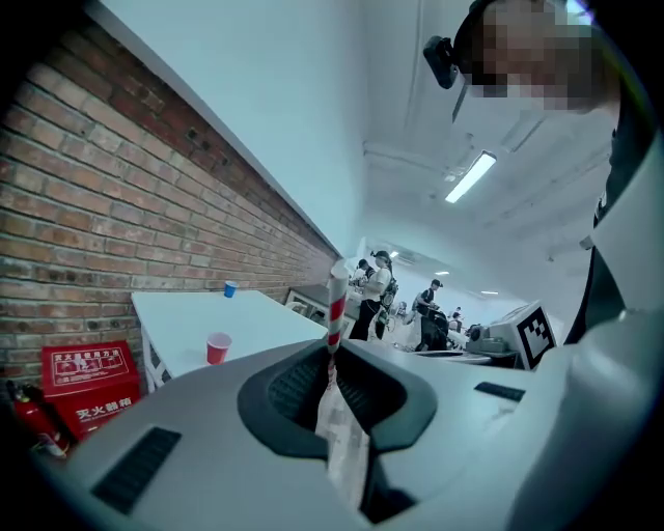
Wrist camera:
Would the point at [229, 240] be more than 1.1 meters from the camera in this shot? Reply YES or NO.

NO

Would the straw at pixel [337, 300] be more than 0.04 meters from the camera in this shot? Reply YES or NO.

YES

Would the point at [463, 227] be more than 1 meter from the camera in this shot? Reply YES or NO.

YES

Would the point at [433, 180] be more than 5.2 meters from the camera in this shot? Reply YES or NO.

NO

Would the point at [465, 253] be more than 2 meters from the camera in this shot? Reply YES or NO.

YES

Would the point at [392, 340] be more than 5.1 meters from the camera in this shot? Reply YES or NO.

NO

